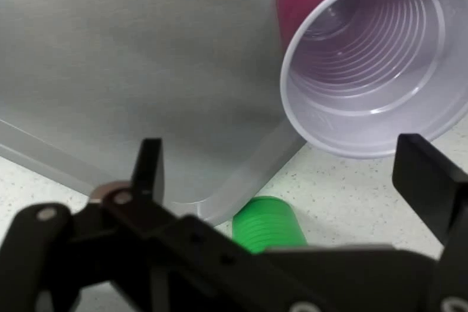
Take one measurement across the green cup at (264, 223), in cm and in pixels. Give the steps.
Real size ≈ 5.7 cm
Edges: (232, 228), (297, 219)
Size in the image = √((297 - 232)² + (228 - 219)²) = 66 px
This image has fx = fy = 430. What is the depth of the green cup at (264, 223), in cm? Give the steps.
Distance from the camera = focal length · real size / size in the image = 430 · 5.7 / 66 = 37.1 cm
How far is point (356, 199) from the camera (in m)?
0.391
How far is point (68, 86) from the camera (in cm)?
32.5
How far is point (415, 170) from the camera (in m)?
0.145
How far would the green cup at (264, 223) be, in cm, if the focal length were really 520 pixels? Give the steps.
Distance from the camera = focal length · real size / size in the image = 520 · 5.7 / 66 = 44.9 cm
